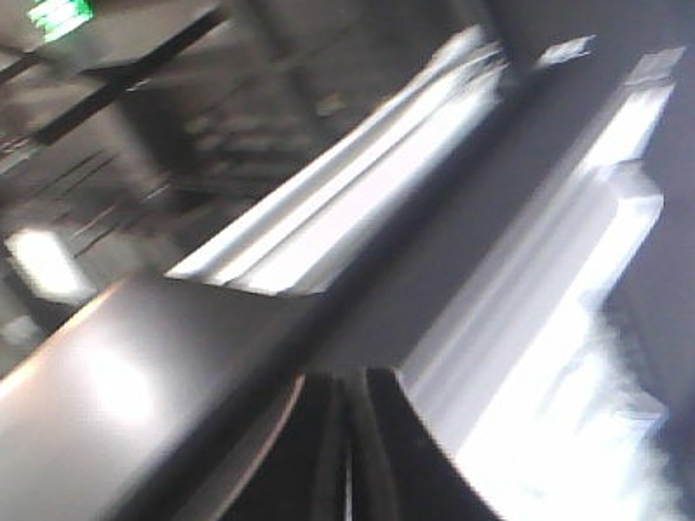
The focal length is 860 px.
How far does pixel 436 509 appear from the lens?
82mm

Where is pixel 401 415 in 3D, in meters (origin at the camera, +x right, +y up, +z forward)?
(0.006, -0.018, 0.102)

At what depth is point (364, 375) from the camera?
117 mm

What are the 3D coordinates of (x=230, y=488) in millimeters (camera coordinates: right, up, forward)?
(-43, -85, 324)

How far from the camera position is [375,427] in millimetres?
100

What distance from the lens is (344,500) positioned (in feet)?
0.321

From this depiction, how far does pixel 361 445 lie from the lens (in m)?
0.099

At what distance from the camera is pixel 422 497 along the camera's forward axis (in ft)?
0.277

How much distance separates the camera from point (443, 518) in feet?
0.265

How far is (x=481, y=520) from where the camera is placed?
0.081m

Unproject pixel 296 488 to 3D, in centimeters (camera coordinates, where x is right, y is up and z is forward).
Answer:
(-0.5, -2.3, 8.7)

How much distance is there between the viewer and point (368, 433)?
9.9cm
